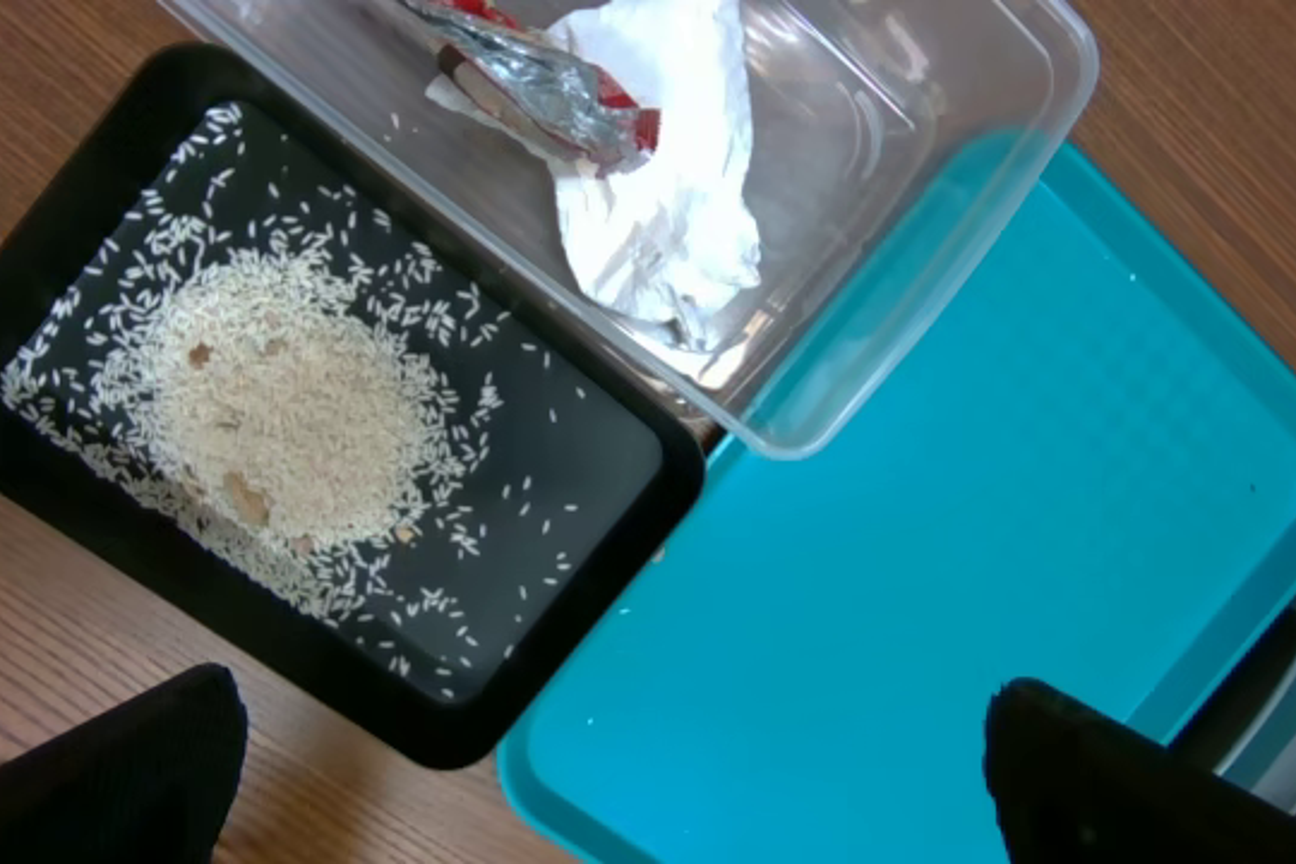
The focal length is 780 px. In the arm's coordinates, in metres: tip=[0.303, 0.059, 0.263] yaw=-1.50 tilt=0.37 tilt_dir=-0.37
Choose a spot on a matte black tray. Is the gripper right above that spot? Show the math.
Matte black tray: at (613, 433)
Going straight down, the gripper lands at: (523, 434)
Gap right in the picture ≈ 0.042 m
Gap up in the picture ≈ 0.000 m
Picture right, in the arm's axes = (cos(yaw), sin(yaw)) = (cos(-1.50), sin(-1.50)) = (0.071, -0.997)
Picture up, in the arm's axes = (-sin(yaw), cos(yaw)) = (0.997, 0.071)
Move = gap right × picture right + gap up × picture up = 0.042 × (0.071, -0.997) + 0.000 × (0.997, 0.071) = (0.003, -0.042) m
Goal = tip + move = (0.303, 0.059) + (0.003, -0.042) = (0.306, 0.017) m
Length of the move = √(0.003² + (-0.042)²) = 0.042 m
Lined up (within 0.02 m)? 0.042 ≥ 0.02, so no
